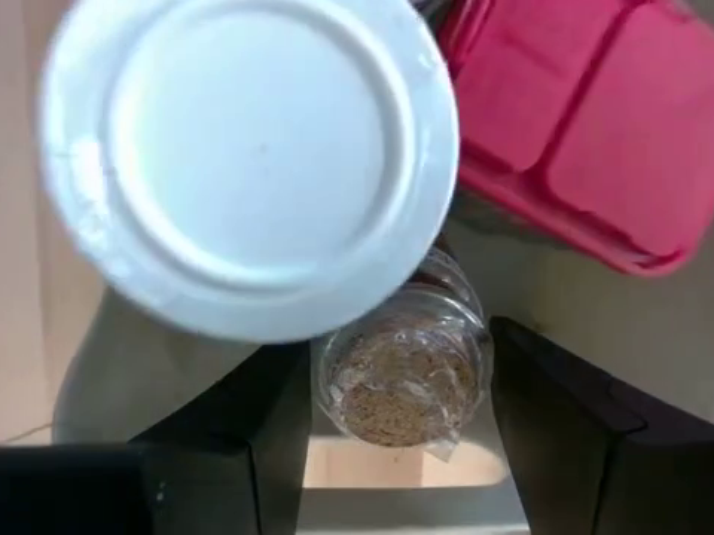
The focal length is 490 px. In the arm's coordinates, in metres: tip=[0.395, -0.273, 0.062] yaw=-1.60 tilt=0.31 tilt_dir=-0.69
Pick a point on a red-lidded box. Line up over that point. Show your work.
Red-lidded box: at (603, 127)
Spot straight below the gripper: (408, 346)
Gap right in the image ≈ 0.030 m
Gap up in the image ≈ 0.046 m
Image right, in the arm's axes = (cos(yaw), sin(yaw)) = (cos(-1.60), sin(-1.60)) = (-0.029, -1.000)
Image up, in the arm's axes = (-sin(yaw), cos(yaw)) = (1.000, -0.029)
Move = gap right · image right + gap up · image up = 0.030 · (-0.029, -1.000) + 0.046 · (1.000, -0.029) = (0.045, -0.031) m
Target = tip + move = (0.395, -0.273) + (0.045, -0.031) = (0.440, -0.304) m
Length of the move = √(0.045² + (-0.031)²) = 0.055 m
Lined up already (within 0.02 m)? 0.055 ≥ 0.02, so no
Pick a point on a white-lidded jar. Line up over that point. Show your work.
White-lidded jar: at (253, 164)
Spot straight below the gripper: (408, 346)
Gap right in the image ≈ -0.032 m
Gap up in the image ≈ 0.036 m
Image right, in the arm's axes = (cos(yaw), sin(yaw)) = (cos(-1.60), sin(-1.60)) = (-0.029, -1.000)
Image up, in the arm's axes = (-sin(yaw), cos(yaw)) = (1.000, -0.029)
Move = gap right · image right + gap up · image up = -0.032 · (-0.029, -1.000) + 0.036 · (1.000, -0.029) = (0.037, 0.031) m
Target = tip + move = (0.395, -0.273) + (0.037, 0.031) = (0.432, -0.242) m
Length of the move = √(0.037² + 0.031²) = 0.048 m
Lined up already (within 0.02 m)? 0.048 ≥ 0.02, so no
